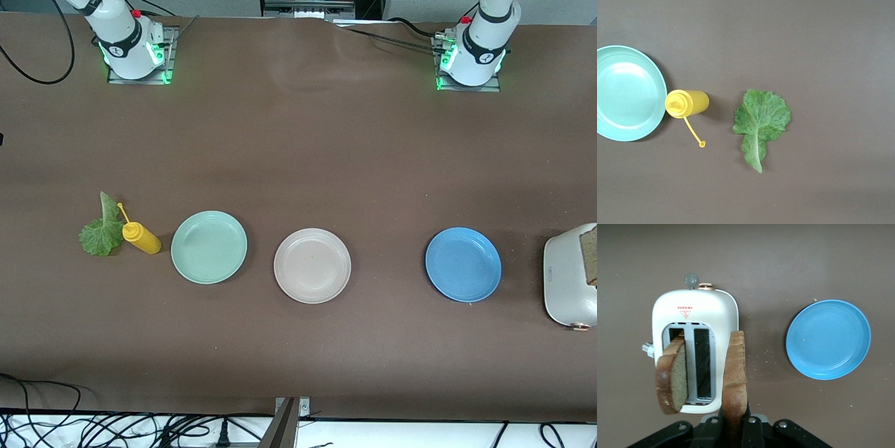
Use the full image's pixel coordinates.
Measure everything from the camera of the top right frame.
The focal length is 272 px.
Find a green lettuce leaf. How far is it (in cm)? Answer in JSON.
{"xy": [760, 120], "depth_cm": 57.4}
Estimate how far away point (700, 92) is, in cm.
54.8
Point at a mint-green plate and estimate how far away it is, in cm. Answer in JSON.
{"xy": [620, 92], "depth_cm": 58.2}
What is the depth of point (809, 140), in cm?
59.9
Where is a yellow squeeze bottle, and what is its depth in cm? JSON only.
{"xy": [687, 104], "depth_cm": 44.2}
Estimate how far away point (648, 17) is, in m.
0.56
